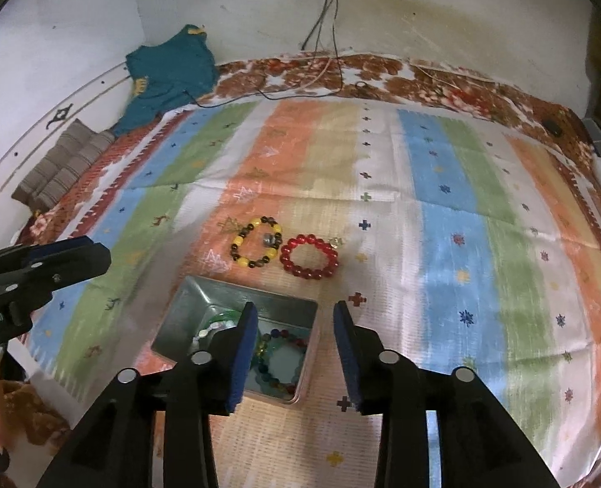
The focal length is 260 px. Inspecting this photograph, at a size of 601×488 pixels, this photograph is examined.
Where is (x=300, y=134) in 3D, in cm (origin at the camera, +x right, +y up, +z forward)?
(-0.1, 23.5, 51.2)

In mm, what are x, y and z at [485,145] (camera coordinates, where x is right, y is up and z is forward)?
(456, 246, 475)

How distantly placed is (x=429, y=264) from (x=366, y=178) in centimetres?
18.0

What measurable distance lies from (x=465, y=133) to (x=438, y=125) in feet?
0.249

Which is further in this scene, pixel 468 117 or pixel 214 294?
pixel 468 117

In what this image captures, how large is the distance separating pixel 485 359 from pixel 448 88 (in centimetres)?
83.1

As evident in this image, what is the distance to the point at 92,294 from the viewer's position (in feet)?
0.976

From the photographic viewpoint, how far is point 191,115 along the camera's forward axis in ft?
2.200

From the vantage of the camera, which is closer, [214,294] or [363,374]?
[363,374]

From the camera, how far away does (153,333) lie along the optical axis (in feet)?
0.843

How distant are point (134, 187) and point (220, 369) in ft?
1.790

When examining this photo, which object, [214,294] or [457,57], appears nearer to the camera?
[214,294]

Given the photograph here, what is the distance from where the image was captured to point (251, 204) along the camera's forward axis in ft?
1.282

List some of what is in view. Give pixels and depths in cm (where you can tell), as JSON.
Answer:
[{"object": "multicolour bead bracelet", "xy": [278, 358]}, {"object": "metal tin", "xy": [184, 310], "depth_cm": 24.0}]

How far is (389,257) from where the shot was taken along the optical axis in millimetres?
308

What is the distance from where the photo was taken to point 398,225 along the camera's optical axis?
0.335m

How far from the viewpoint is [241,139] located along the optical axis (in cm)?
52.4

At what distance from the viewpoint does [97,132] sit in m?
0.706
